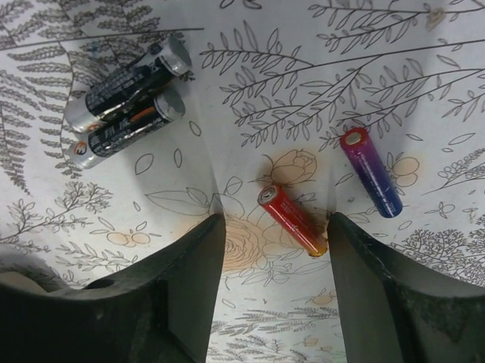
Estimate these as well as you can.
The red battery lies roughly 1.8 centimetres from the fingertips.
